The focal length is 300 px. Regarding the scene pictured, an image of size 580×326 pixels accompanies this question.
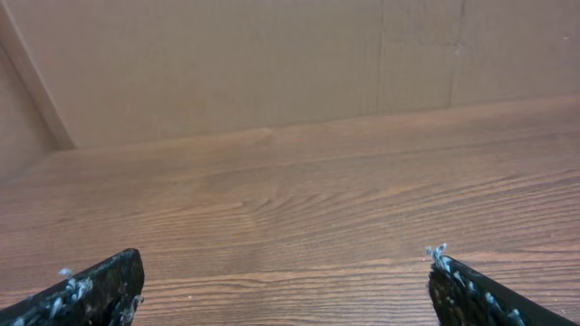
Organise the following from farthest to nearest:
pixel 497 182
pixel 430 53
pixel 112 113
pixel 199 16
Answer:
pixel 112 113, pixel 430 53, pixel 199 16, pixel 497 182

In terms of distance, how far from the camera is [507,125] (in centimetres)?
50.4

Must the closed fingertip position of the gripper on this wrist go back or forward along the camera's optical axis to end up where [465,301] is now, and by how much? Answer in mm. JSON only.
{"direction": "back", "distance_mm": 18}

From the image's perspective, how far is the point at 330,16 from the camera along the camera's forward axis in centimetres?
52.4

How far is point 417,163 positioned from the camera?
0.437 metres

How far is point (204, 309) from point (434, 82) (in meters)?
0.563

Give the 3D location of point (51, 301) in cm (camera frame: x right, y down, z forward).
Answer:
(-5.0, 2.9, 6.1)

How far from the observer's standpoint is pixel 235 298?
0.278 m

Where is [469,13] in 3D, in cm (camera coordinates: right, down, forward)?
(32.0, -27.0, 52.3)

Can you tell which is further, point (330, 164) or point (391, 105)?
point (391, 105)

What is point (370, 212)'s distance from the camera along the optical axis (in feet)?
1.178

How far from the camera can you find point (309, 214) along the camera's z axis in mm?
369

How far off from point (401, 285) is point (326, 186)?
17.4 centimetres

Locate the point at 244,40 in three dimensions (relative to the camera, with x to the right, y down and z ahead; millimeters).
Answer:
(-87, -227, 543)

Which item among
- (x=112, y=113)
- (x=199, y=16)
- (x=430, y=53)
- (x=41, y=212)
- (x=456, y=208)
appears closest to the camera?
(x=456, y=208)

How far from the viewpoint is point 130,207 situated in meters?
0.430

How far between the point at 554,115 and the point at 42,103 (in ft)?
3.236

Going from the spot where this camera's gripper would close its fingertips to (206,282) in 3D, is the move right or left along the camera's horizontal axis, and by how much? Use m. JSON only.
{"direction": "left", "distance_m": 0.086}

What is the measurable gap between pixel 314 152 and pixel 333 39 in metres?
0.217

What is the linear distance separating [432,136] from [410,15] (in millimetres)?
221

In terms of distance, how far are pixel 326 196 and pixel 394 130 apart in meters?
0.225

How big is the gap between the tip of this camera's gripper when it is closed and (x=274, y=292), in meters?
0.206

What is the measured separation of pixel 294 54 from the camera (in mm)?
556

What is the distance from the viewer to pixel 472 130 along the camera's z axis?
504mm

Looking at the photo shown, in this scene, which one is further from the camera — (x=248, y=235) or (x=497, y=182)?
(x=497, y=182)

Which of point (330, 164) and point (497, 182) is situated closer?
point (497, 182)

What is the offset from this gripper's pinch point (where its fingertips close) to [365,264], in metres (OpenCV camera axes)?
(0.075, 0.068, 0.199)
